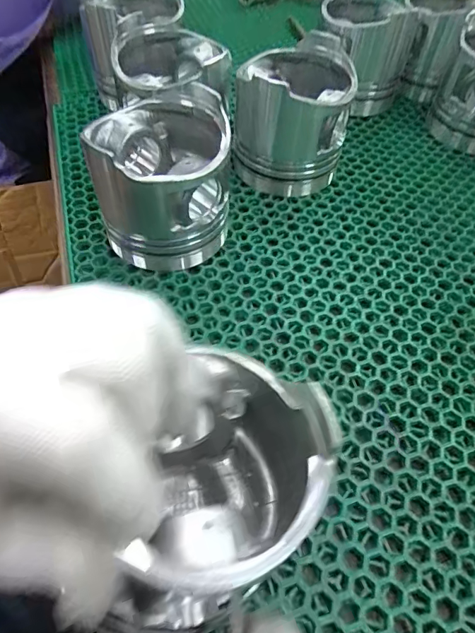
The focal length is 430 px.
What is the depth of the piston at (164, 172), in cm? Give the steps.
Opposite edges: (164, 95), (163, 271)
True span ≈ 12.2 cm
Apparent span = √((164 − 163)² + (271 − 95)²) = 176 px
Distance from the camera = focal length × true span ÷ apparent span = 430 × 12.2 ÷ 176 = 29.8 cm
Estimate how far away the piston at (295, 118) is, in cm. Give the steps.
Opposite edges: (303, 40), (303, 196)
True span ≈ 12.7 cm
Apparent span = 196 − 40 = 156 px
Distance from the camera = focal length × true span ÷ apparent span = 430 × 12.7 ÷ 156 = 35.0 cm
